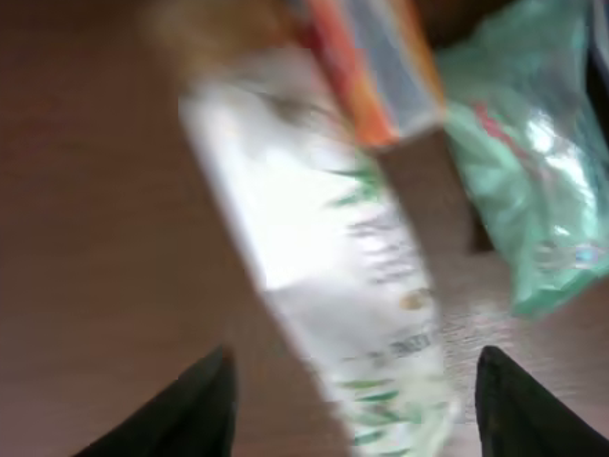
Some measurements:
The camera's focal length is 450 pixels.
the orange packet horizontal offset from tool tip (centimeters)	0.7 right
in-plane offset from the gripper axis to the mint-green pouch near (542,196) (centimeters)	7.4 right / 0.3 up
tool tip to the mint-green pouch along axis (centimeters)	8.8
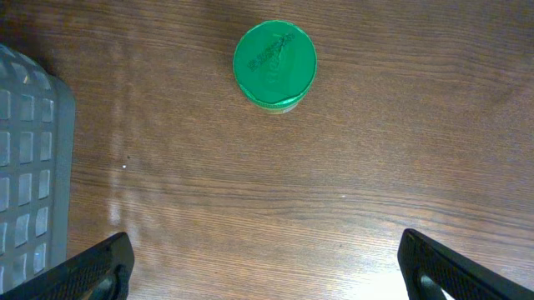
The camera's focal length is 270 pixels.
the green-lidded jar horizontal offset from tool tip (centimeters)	0.7 right
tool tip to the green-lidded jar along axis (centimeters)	14.7
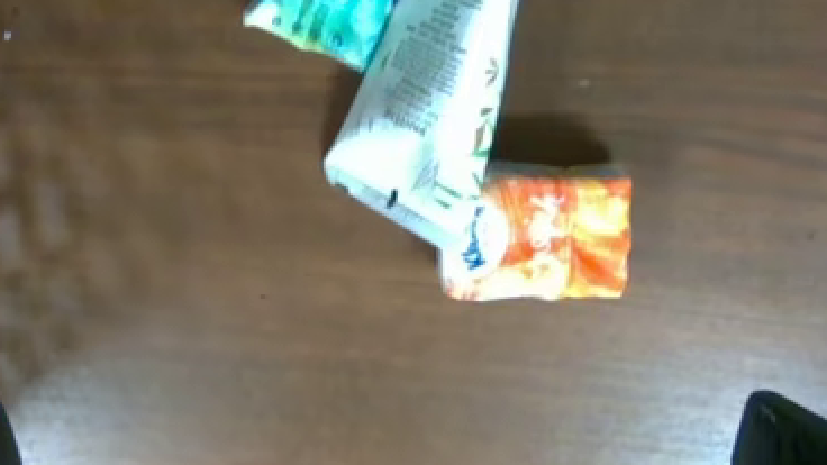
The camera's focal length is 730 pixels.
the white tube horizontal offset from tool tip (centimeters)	2.8 right
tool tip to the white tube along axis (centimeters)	18.5
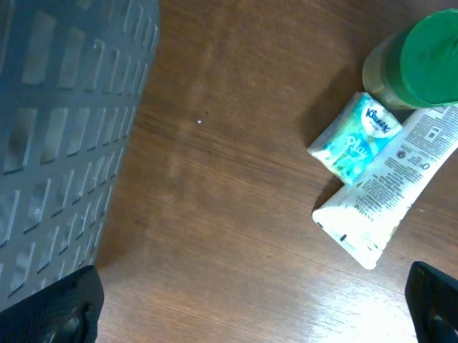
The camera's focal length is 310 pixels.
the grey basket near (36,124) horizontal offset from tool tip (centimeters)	8.9 left
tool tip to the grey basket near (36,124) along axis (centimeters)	5.1
